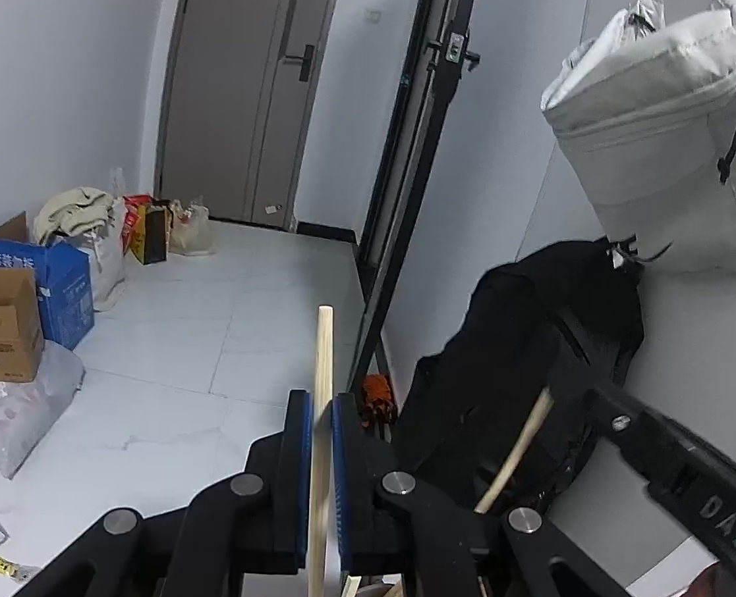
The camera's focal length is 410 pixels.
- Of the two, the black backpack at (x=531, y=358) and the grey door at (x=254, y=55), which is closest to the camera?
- When the black backpack at (x=531, y=358) and the grey door at (x=254, y=55) are compared by distance to the camera, the closer is the black backpack.
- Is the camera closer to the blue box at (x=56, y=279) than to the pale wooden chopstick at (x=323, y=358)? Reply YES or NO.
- NO.
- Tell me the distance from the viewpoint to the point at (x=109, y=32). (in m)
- From the viewpoint of this photo, the point at (x=109, y=32) is 1.171 meters away.
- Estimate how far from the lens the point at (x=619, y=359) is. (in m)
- The point at (x=619, y=359) appears at a camera distance of 0.352 meters.
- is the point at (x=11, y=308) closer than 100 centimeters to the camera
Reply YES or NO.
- YES.
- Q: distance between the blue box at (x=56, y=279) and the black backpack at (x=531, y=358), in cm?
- The segment joining the blue box at (x=56, y=279) and the black backpack at (x=531, y=358) has a length of 113.1 centimeters.
